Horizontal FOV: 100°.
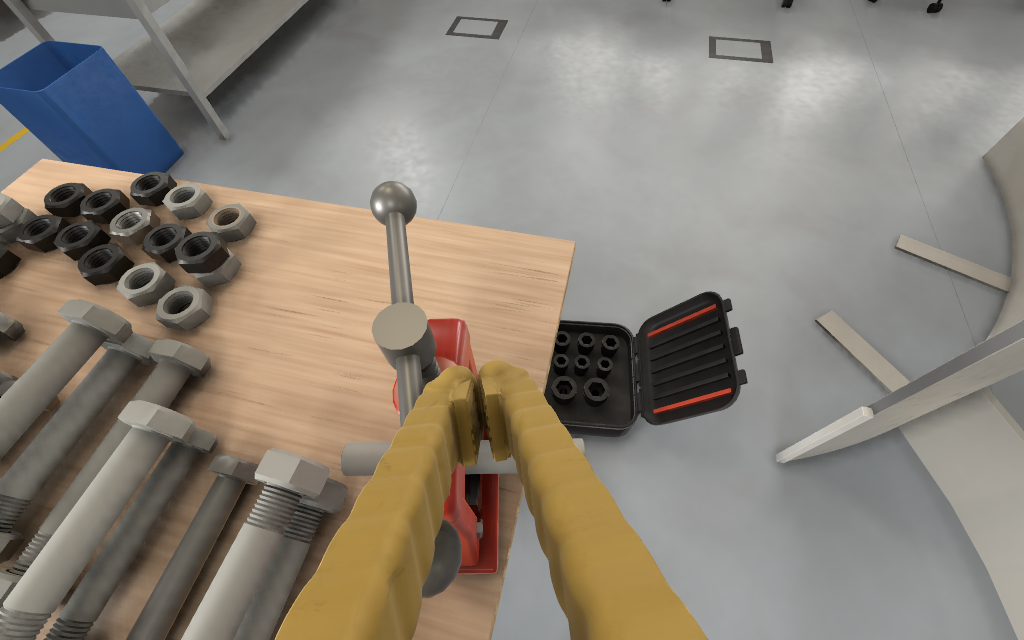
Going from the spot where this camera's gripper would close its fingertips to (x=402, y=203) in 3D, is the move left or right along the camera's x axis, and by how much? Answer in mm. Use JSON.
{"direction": "left", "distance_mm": 57}

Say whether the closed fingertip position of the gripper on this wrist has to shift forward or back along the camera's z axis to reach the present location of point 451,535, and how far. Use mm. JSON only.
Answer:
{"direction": "back", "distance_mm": 46}

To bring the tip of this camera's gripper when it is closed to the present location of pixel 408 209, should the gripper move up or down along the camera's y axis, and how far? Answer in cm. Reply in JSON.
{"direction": "up", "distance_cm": 11.9}

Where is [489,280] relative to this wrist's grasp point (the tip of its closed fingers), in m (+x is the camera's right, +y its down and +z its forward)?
(-0.017, -0.103, 0.421)

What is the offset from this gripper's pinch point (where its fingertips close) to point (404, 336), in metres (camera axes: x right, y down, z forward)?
(-0.040, -0.035, 0.000)

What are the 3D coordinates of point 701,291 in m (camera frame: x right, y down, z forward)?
(0.712, -0.107, 1.633)

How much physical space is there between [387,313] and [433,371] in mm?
55

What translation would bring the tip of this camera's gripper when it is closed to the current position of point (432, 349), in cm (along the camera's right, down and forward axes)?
(-2.9, -2.7, 1.8)

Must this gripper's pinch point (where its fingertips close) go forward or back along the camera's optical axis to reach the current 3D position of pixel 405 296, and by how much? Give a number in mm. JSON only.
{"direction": "forward", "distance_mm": 24}

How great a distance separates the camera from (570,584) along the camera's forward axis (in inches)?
3.41

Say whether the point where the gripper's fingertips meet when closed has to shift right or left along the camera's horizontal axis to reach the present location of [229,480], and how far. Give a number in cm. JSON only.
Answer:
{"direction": "left", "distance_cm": 28.8}

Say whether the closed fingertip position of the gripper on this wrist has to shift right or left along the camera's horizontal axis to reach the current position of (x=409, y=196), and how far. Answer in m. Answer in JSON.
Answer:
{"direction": "left", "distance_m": 0.053}

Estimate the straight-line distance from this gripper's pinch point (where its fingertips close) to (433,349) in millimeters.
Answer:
44

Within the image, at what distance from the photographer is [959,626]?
1073 mm

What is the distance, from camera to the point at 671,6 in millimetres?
2848

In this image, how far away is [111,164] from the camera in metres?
1.87

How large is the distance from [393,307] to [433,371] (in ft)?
0.18

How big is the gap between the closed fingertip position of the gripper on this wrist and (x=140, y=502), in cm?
46.4

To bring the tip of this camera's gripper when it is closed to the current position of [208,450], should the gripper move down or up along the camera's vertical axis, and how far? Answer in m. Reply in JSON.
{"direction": "down", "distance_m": 0.106}

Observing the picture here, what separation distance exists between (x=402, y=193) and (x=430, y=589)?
229 millimetres
